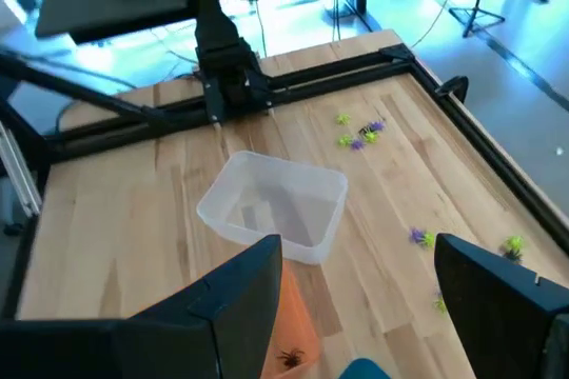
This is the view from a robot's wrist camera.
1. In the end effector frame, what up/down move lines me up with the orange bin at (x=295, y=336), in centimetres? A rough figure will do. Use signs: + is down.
26
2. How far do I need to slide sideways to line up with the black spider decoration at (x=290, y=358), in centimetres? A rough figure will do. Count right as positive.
-6
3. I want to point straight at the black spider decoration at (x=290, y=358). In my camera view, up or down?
down
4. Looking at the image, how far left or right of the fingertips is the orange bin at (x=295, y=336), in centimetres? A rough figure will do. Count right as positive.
-5
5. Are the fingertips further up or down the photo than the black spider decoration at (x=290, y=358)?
up
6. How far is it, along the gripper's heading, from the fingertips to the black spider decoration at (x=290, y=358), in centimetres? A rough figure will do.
21
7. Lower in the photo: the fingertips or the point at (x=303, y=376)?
the point at (x=303, y=376)
